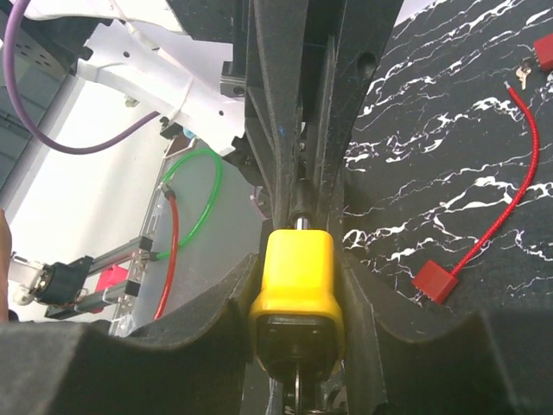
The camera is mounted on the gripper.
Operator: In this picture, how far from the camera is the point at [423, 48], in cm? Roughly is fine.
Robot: Looks like 54 cm.
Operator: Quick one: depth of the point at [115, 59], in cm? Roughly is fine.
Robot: Maybe 43 cm.
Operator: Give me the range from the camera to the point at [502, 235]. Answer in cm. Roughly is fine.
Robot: Depth: 35 cm.
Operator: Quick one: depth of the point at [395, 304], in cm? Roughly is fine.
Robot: About 9 cm.
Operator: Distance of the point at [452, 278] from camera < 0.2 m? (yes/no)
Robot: no
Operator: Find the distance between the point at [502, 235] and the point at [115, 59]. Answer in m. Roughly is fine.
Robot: Roughly 0.45 m.
